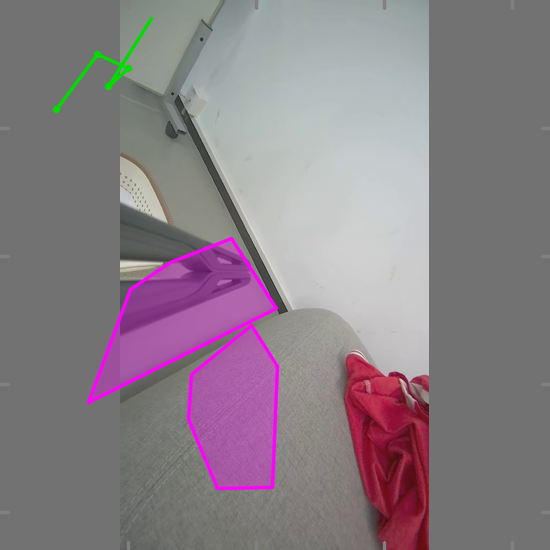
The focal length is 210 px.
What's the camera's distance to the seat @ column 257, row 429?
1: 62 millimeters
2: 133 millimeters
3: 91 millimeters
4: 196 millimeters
4: 196 millimeters
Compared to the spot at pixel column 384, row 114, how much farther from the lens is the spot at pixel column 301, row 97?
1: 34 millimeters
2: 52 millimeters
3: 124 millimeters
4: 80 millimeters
3: 124 millimeters
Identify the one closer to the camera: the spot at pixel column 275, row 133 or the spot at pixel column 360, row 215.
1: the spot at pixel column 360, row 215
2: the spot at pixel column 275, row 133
1: the spot at pixel column 360, row 215
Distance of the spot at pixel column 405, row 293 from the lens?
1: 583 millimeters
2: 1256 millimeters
1: 583 millimeters
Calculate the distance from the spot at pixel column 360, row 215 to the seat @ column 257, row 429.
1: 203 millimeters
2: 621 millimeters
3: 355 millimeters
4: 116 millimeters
2: 621 millimeters
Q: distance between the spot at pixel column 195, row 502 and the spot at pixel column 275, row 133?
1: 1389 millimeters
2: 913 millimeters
2: 913 millimeters
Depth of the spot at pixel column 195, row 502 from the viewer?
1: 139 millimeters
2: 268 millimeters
1: 139 millimeters
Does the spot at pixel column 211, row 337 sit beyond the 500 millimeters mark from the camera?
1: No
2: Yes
2: Yes
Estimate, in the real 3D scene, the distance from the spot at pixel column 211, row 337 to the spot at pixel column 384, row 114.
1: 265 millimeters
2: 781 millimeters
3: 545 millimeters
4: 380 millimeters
2: 781 millimeters
